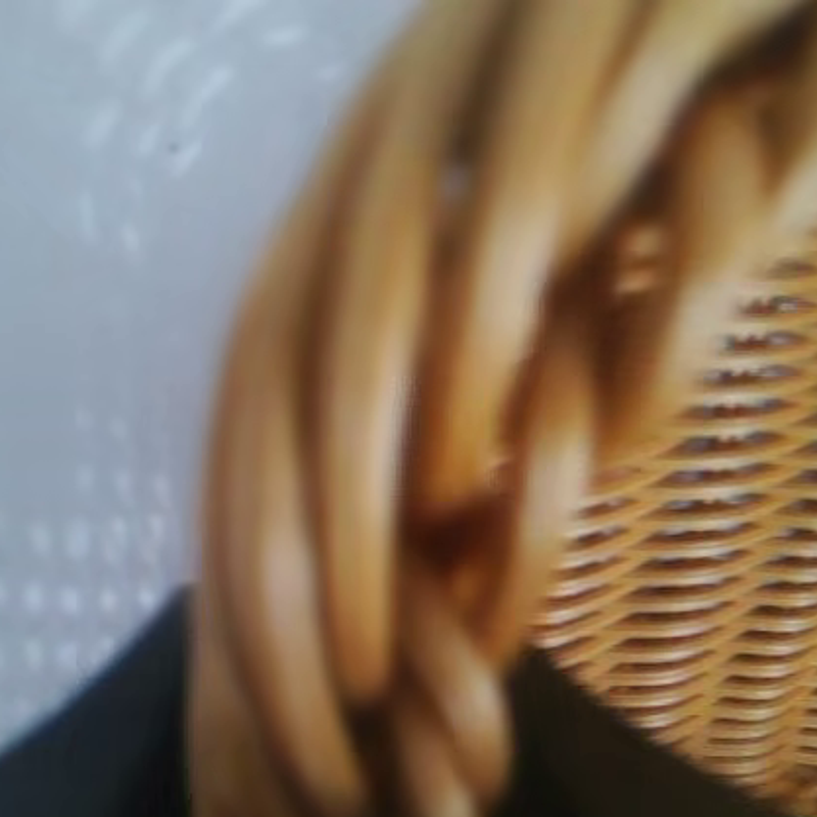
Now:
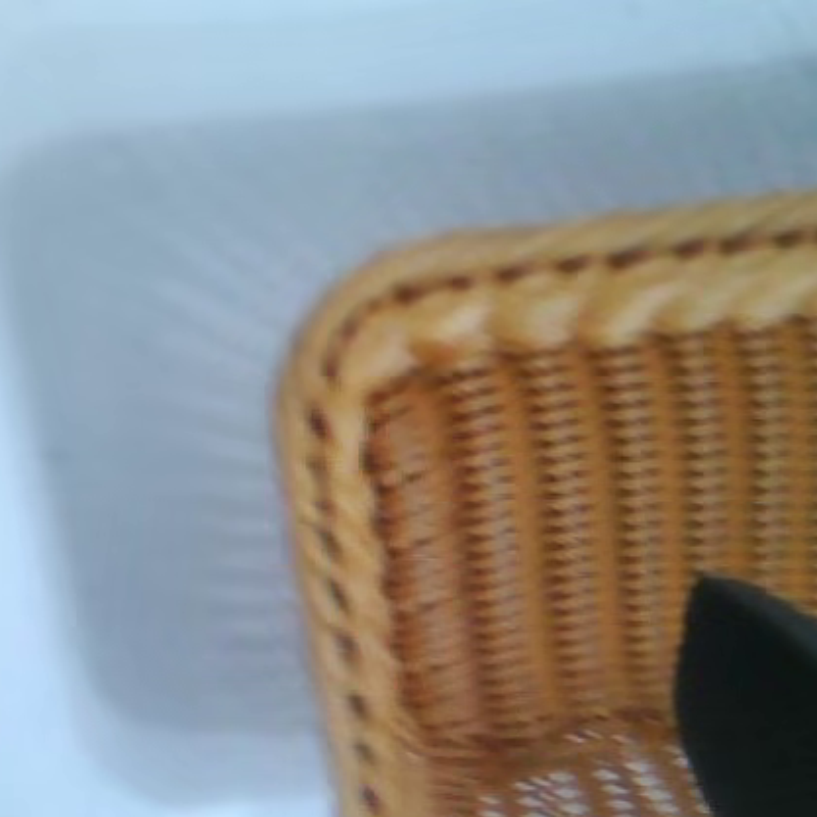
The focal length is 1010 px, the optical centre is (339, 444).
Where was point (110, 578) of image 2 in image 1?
out of view
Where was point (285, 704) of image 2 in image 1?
hidden
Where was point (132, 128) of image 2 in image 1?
out of view
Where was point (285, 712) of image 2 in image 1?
hidden
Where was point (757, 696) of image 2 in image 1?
on the gripper
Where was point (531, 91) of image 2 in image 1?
out of view
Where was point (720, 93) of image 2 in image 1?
out of view
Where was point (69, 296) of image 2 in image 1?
out of view
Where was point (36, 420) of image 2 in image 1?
out of view
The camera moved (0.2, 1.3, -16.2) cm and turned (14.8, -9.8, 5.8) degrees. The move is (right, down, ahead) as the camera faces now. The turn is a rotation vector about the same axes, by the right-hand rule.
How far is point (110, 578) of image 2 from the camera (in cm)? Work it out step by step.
In image 1: out of view, so can't triangulate
Depth ≈ 28.4 cm
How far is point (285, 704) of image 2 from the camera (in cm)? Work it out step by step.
In image 1: hidden, so can't triangulate
Depth ≈ 29.9 cm
